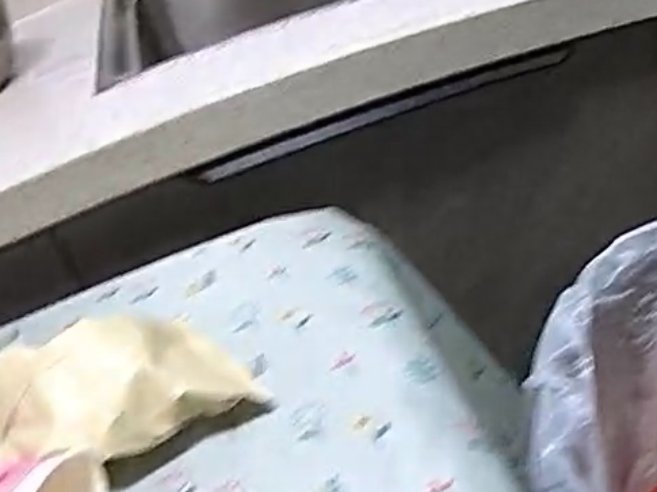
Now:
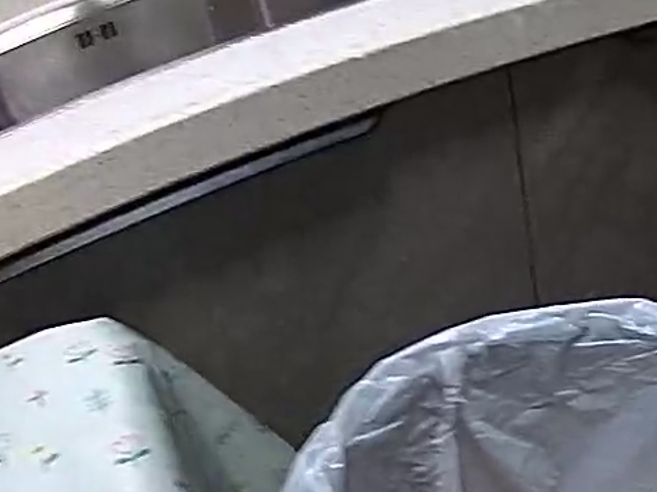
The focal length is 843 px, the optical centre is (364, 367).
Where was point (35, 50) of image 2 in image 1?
out of view
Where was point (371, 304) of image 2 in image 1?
[549, 223]
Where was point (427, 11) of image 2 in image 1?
out of view
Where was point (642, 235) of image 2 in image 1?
out of view
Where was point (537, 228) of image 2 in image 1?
out of view
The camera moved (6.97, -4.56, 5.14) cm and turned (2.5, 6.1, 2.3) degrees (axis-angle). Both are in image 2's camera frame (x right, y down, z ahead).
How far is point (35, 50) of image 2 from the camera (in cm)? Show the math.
Same point in image 1: out of view, so can't triangulate
Estimated depth ≈ 86.5 cm
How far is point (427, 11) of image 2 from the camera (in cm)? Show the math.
Same point in image 1: out of view, so can't triangulate
Estimated depth ≈ 55.6 cm
